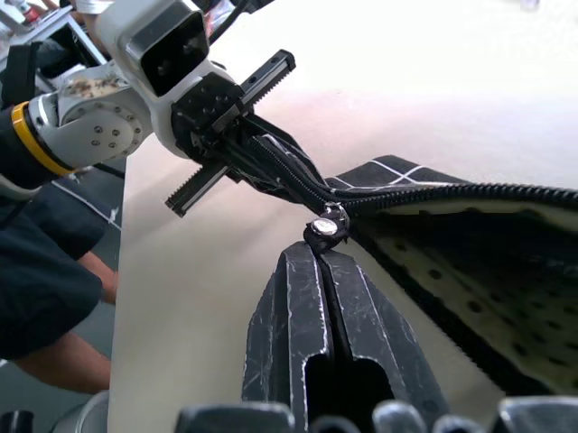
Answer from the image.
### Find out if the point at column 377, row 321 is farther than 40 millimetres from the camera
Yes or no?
Yes

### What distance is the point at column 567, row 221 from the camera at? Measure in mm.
Approx. 87 millimetres

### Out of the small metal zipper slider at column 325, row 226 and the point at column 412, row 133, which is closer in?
The small metal zipper slider at column 325, row 226

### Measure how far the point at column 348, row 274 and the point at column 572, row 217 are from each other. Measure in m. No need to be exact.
Approx. 0.06 metres

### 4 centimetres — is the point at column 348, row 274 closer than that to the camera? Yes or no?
No

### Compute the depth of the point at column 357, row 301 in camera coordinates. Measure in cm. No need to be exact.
Approx. 7 centimetres

